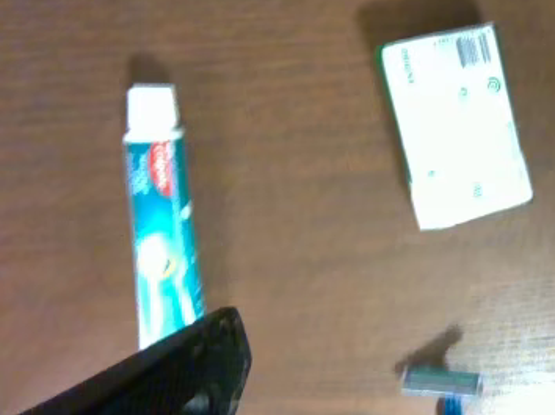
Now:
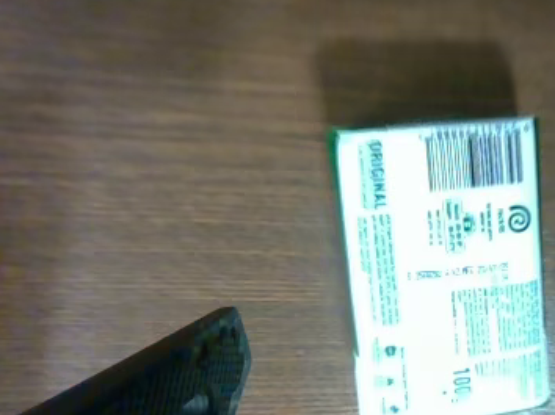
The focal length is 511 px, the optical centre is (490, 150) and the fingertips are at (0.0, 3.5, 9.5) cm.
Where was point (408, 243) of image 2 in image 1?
[431, 105]
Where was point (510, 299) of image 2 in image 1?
[497, 133]
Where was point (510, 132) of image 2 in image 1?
[479, 34]
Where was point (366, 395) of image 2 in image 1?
[419, 204]
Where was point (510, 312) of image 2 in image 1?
[498, 140]
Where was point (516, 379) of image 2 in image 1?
[510, 183]
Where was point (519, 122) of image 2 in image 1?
[484, 28]
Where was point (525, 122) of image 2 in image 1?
[488, 28]
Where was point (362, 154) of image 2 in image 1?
[397, 58]
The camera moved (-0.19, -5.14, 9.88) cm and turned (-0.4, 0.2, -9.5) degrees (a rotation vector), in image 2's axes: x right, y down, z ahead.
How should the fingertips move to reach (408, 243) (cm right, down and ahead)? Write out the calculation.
Match in image 1: (431, 105)
Lens distortion: small
Corrected for the turn = (431, 105) rotated by (0.4, -0.2, 9.5) degrees = (438, 92)
Parallax in y = 92 − 243 = -151 px
Pixels from centre = 92 − 150 = -58 px
Depth = (focal length × move down − pixels from centre × move ahead) ÷ parallax = (511 × (-5.14) − (-58) × 9.88) ÷ (-151) = (-2626.54 − (-573.04)) ÷ (-151) = -2053.5 ÷ (-151) = 13.6 cm
Right of the camera = (x − centre x) × depth ÷ focal length = (408 − 490) × 13.6 ÷ 511 = -2.2 cm
Down from the camera = (y − centre y) × depth ÷ focal length = (243 − 150) × 13.6 ÷ 511 = 2.5 cm
Offset = (right, down, depth) − fingertips = (-2.2, 2.5, 13.6) − (0.0, 3.5, 9.5) = (-2.2, -1.0, 4.1) cm
Is that point where the fingertips would close? no
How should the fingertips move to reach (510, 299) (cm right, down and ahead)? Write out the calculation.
Match in image 1: (497, 133)
Lens distortion: small
Corrected for the turn = (497, 133) rotated by (0.4, -0.2, 9.5) degrees = (498, 131)
Parallax in y = 131 − 299 = -168 px
Pixels from centre = 131 − 150 = -19 px
Depth = (focal length × move down − pixels from centre × move ahead) ÷ parallax = (511 × (-5.14) − (-19) × 9.88) ÷ (-168) = (-2626.54 − (-187.72)) ÷ (-168) = -2438.82 ÷ (-168) = 14.5 cm
Right of the camera = (x − centre x) × depth ÷ focal length = (510 − 490) × 14.5 ÷ 511 = 0.6 cm
Down from the camera = (y − centre y) × depth ÷ focal length = (299 − 150) × 14.5 ÷ 511 = 4.2 cm
Offset = (right, down, depth) − fingertips = (0.6, 4.2, 14.5) − (0.0, 3.5, 9.5) = (0.6, 0.7, 5.0) cm
Is that point where the fingertips would close? no
